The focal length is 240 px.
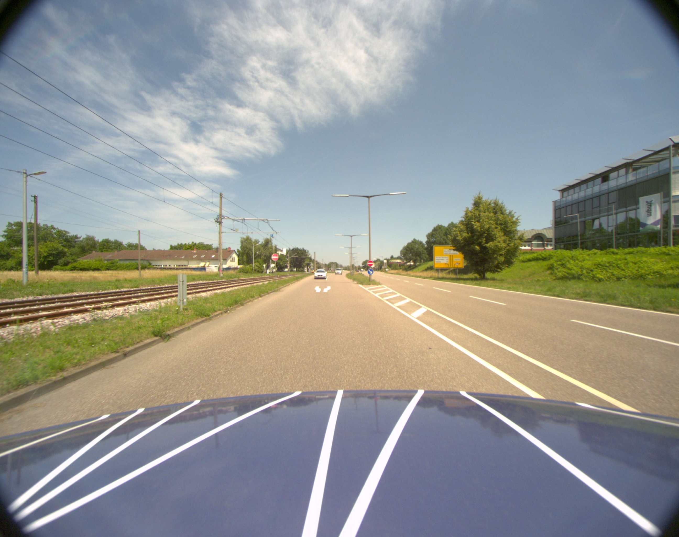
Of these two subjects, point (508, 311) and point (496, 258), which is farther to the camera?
point (496, 258)

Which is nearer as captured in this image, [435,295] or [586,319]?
[586,319]

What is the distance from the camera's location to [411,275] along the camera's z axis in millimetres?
45334

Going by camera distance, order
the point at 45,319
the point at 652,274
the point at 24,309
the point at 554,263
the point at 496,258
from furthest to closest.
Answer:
1. the point at 554,263
2. the point at 496,258
3. the point at 652,274
4. the point at 24,309
5. the point at 45,319

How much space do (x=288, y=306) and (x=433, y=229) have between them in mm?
57778

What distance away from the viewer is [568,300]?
10.8 metres

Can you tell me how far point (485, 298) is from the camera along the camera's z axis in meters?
12.4

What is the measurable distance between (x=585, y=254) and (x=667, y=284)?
10337 millimetres

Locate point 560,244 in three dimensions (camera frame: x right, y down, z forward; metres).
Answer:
(40.29, -4.91, 43.74)

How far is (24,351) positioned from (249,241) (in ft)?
263

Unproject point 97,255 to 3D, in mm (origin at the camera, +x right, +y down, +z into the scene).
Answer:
(-71453, -4493, 70016)

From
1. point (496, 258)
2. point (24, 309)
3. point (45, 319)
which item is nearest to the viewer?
point (45, 319)

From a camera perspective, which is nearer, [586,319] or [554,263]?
[586,319]

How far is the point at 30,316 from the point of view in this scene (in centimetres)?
675

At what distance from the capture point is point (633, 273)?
1821 centimetres

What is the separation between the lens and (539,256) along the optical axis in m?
31.3

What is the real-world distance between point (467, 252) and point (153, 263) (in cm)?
7571

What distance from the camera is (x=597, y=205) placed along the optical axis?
3653cm

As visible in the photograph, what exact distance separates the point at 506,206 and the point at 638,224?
16.4m

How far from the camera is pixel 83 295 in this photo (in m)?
12.1

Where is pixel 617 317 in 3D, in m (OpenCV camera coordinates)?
(8.73, 1.45, 7.52)

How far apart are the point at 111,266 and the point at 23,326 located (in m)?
74.7

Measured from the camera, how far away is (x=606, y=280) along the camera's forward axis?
64.2 ft
